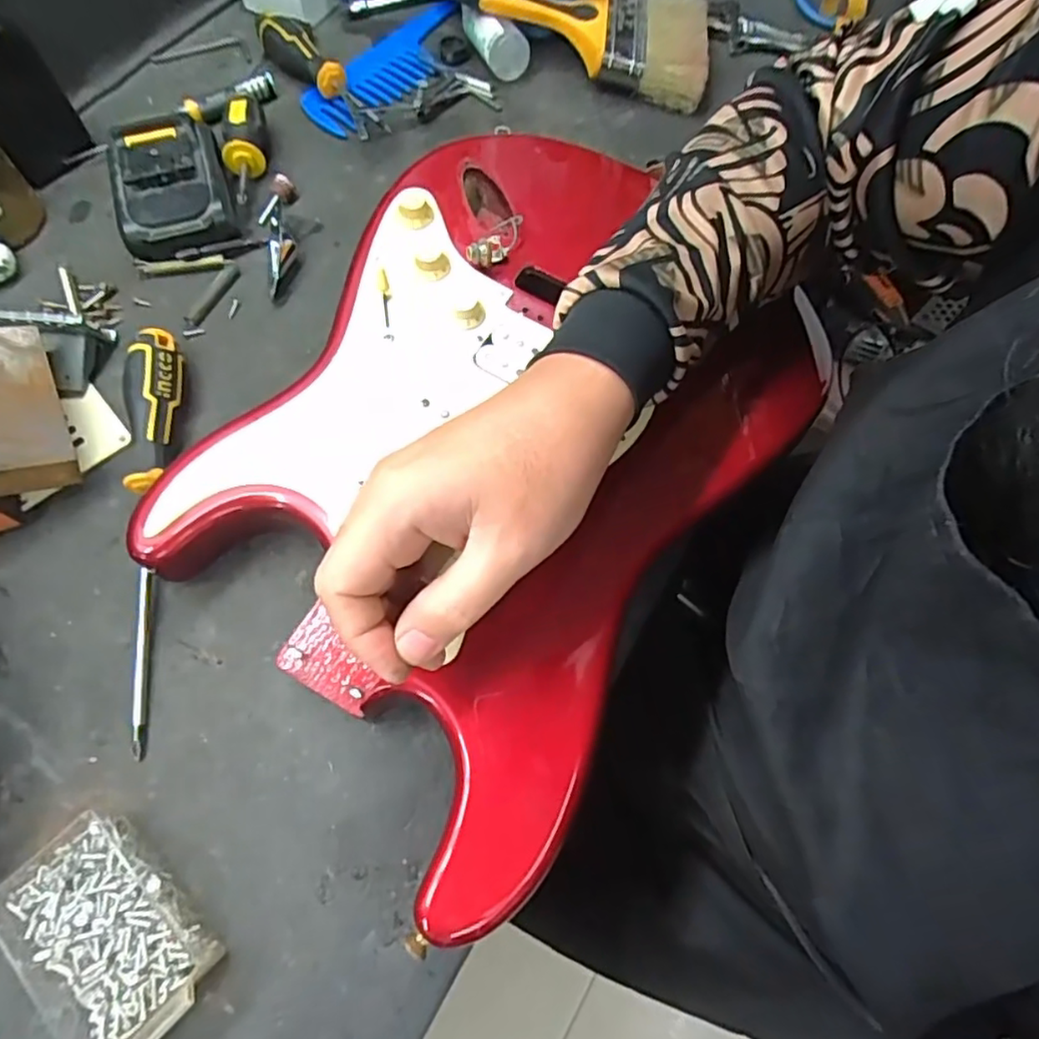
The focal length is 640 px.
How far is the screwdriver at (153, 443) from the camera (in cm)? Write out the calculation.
Edge pixels: (140, 328), (140, 762)
Real span across the line of sight ≈ 24.5 cm
Apparent span = 762 − 328 = 434 px
Distance from the camera = focal length × real span / apparent span = 640 × 24.5 / 434 = 36.1 cm
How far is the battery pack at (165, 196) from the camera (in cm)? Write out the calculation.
Edge pixels: (130, 123), (173, 258)
Real span across the line of sight ≈ 10.0 cm
Apparent span = √((173 − 130)² + (258 − 123)²) = 142 px
Distance from the camera = focal length × real span / apparent span = 640 × 10.0 / 142 = 45.1 cm
